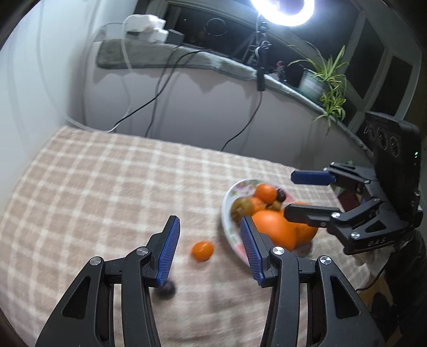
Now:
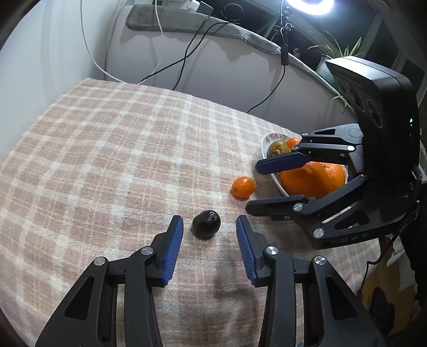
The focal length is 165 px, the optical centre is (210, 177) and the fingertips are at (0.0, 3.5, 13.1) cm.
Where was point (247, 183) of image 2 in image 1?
[206, 247]
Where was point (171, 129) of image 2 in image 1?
[138, 191]
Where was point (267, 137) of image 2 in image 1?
[234, 187]
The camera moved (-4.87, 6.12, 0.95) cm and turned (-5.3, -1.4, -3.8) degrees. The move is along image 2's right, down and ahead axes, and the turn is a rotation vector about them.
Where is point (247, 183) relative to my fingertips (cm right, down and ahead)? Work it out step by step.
Match in image 1: (206, 247)
Lens distortion: too large to triangulate
Depth: about 18.1 cm
Right of the camera = (x - centre x) * depth / focal length = (247 - 210) * 18.1 / 165 = 4.1 cm
Down from the camera = (y - centre y) * depth / focal length = (183 - 177) * 18.1 / 165 = 0.7 cm
Offset = (right, down, depth) - fingertips = (4.1, 0.7, 18.1) - (0.0, 3.5, 13.1) = (4.1, -2.8, 5.0) cm
Between the fingers? no
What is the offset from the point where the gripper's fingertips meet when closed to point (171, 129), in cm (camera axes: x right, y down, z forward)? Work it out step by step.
Match in image 1: (138, 191)
Lens distortion: too large to triangulate
Depth: about 22.3 cm
Right of the camera: about -5.5 cm
Down from the camera: about -6.9 cm
Offset = (right, down, depth) - fingertips = (-5.5, -6.9, 22.3) - (0.0, 3.5, 13.1) = (-5.5, -10.4, 9.2) cm
Between the fingers? no
